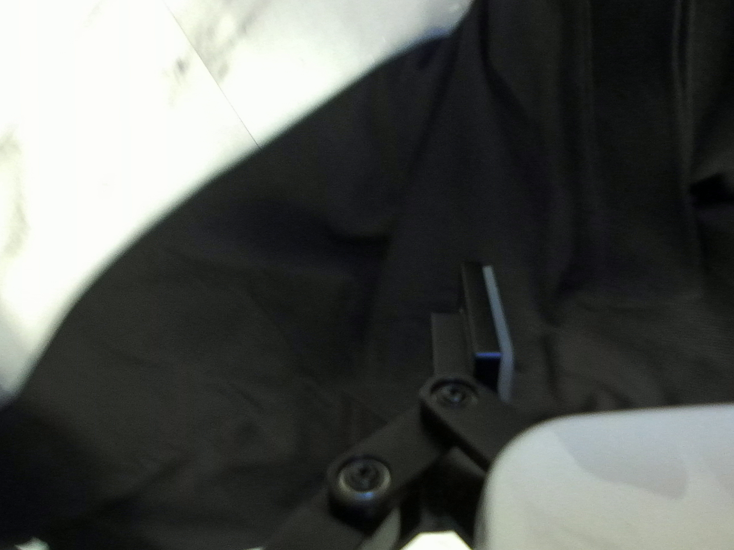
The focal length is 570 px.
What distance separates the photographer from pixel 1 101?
316mm

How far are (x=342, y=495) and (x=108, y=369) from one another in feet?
0.980

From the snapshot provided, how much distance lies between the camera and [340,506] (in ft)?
0.291

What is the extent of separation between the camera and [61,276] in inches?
13.85

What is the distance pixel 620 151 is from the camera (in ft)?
0.560

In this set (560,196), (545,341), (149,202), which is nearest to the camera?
(560,196)

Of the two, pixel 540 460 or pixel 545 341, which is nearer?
pixel 540 460

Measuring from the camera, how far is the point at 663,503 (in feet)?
0.204

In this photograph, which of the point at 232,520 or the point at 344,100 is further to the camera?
the point at 232,520

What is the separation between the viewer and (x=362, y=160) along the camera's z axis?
22.1cm

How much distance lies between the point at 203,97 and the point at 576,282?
0.589 feet

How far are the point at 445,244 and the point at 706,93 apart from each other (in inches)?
3.65

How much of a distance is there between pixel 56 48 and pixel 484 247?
0.230 metres

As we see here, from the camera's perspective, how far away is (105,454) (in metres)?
0.388

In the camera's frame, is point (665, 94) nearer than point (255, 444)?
Yes

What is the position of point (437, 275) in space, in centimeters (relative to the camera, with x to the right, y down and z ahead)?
(2.6, 0.0, 20.7)

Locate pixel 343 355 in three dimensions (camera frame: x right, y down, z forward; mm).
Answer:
(-10, 33, 236)

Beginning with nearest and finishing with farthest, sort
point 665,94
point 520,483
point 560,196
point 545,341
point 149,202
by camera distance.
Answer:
point 520,483 < point 665,94 < point 560,196 < point 545,341 < point 149,202

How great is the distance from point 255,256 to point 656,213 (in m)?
0.163

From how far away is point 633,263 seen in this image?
17.9 cm

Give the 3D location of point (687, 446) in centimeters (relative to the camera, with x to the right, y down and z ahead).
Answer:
(4.0, 2.2, 6.8)

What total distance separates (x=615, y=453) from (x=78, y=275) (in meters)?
0.341

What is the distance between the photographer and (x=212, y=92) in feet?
0.849
